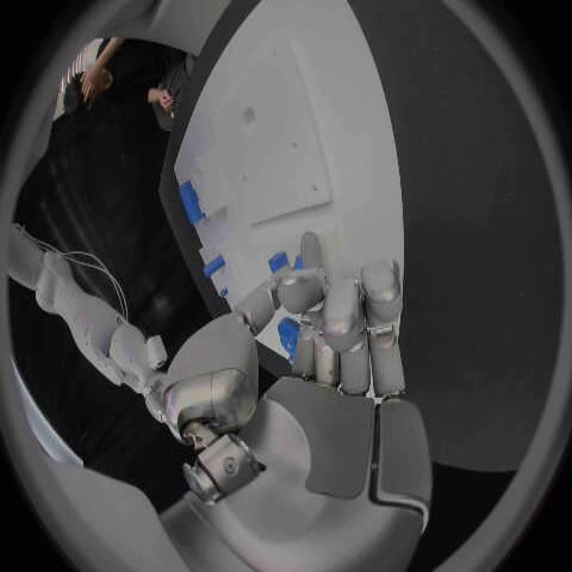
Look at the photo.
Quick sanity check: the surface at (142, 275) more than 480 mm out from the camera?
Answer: yes
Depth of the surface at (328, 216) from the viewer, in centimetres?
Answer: 12.6 cm
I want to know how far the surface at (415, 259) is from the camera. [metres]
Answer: 0.099 m
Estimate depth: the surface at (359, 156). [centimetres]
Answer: 9.0 cm
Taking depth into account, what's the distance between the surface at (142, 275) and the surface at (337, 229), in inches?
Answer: 42.9 in
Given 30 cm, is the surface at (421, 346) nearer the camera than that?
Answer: yes
